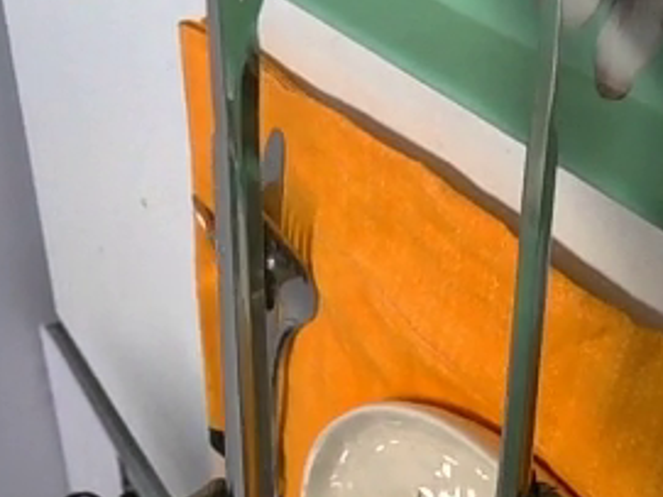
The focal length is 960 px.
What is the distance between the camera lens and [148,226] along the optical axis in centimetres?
50.5

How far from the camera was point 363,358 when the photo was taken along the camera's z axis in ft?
0.995

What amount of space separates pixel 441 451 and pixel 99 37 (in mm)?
321

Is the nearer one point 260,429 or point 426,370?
point 260,429

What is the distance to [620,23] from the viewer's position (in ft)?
0.603

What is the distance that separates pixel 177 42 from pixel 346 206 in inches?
5.96

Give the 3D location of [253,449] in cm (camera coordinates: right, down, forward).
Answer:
(-1.1, 2.8, 13.2)

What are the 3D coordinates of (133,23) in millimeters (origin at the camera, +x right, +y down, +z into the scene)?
(-86, -97, 451)

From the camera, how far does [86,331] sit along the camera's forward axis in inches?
27.94

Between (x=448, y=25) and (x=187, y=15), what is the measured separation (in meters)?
0.185

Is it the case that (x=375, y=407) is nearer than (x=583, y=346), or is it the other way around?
(x=583, y=346)

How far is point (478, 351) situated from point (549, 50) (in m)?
0.079

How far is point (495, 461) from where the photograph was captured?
229mm

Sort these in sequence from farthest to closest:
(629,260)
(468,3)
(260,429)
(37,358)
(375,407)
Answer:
1. (37,358)
2. (375,407)
3. (468,3)
4. (629,260)
5. (260,429)

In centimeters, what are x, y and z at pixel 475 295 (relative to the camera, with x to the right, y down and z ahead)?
(3.6, 1.2, 23.4)

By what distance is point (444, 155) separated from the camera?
0.814ft

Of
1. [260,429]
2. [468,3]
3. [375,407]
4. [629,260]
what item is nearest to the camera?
[260,429]

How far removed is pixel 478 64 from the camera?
21.8 cm

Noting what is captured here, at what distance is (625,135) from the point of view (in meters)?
0.183

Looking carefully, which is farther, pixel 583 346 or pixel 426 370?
pixel 426 370

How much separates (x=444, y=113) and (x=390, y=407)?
0.085 meters

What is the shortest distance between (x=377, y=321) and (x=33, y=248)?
0.582 meters

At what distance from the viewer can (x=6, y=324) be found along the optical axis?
83.1cm
